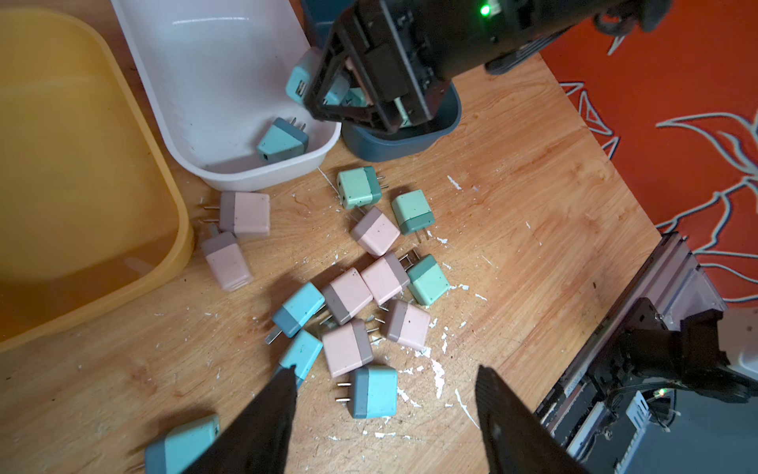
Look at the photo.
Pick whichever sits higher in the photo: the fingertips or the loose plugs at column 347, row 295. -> the loose plugs at column 347, row 295
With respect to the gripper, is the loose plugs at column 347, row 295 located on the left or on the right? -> left
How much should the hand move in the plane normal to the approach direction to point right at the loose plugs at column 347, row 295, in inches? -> 1.4 in left / 3.7 in down
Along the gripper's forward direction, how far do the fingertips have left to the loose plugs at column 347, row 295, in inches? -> 6.2 in
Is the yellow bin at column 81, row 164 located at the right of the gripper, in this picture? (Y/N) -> N
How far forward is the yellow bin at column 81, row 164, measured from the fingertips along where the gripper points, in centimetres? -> 19.0 cm
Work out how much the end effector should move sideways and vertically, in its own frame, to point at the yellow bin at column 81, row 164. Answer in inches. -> 11.3 in left / 1.0 in up
